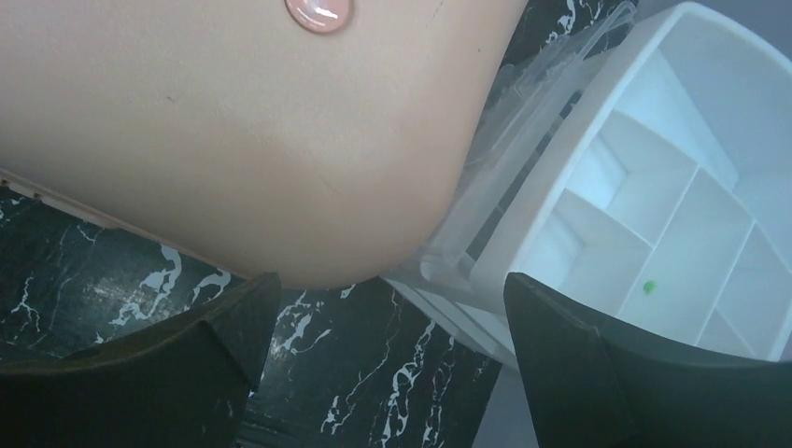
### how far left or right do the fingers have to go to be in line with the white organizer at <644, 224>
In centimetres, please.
Something like 14.8 centimetres to the right.

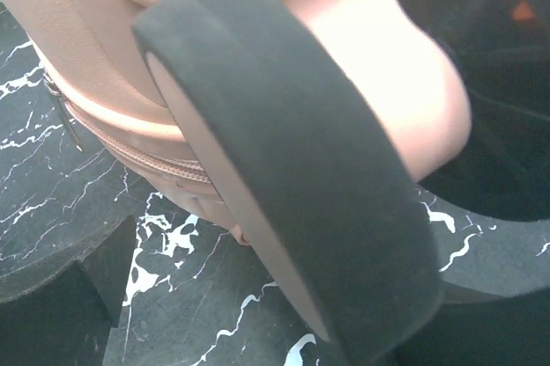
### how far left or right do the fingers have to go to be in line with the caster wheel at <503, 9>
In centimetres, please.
Something like 3.3 centimetres to the right.

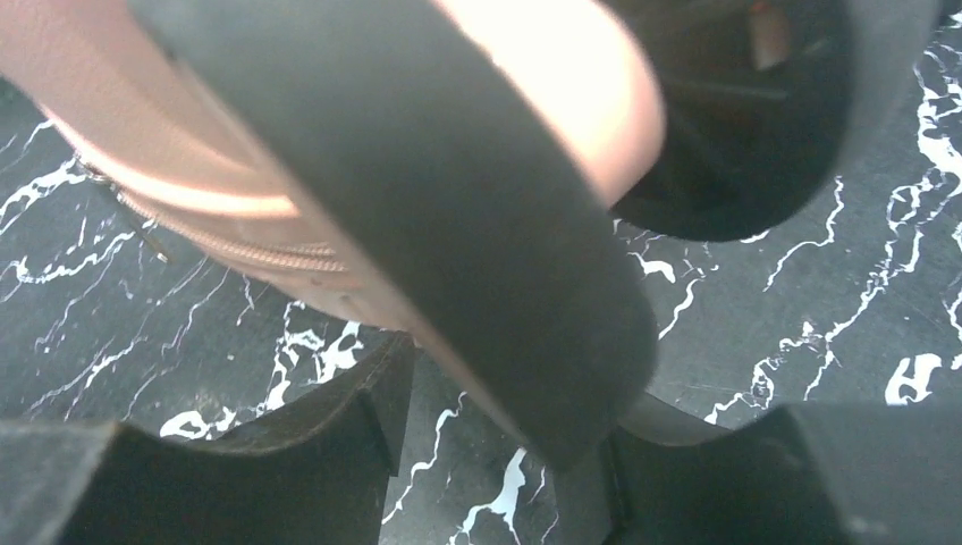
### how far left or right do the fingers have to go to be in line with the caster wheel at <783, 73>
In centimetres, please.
Something like 2.7 centimetres to the right.

